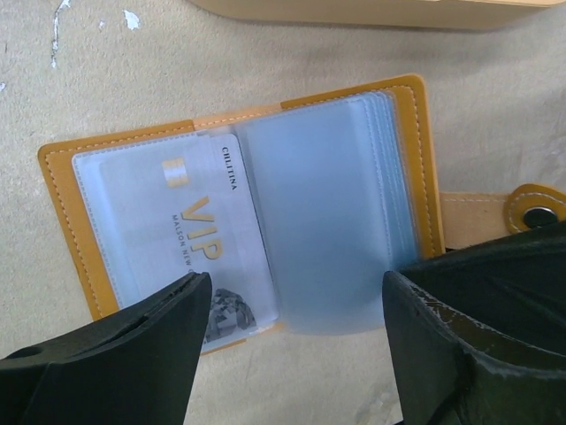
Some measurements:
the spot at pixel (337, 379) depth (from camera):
20.0cm
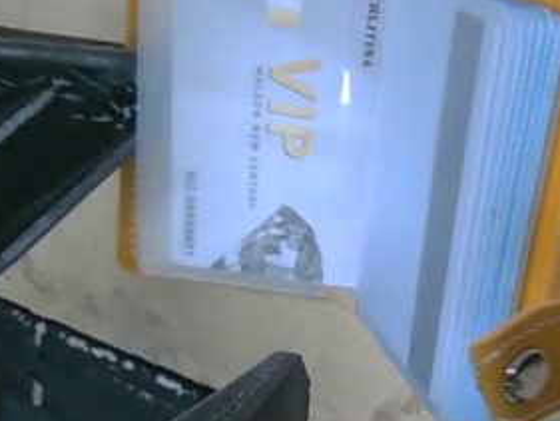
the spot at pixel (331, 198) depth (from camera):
21.6cm
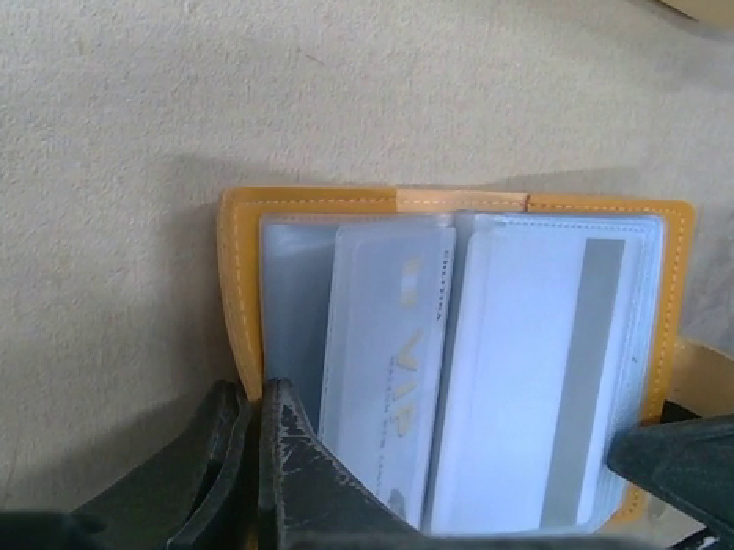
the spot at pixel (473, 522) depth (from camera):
18.6cm
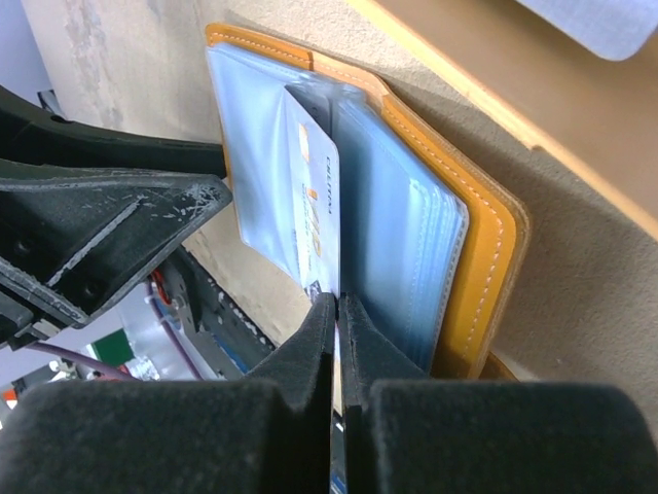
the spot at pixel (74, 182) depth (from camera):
17.0cm
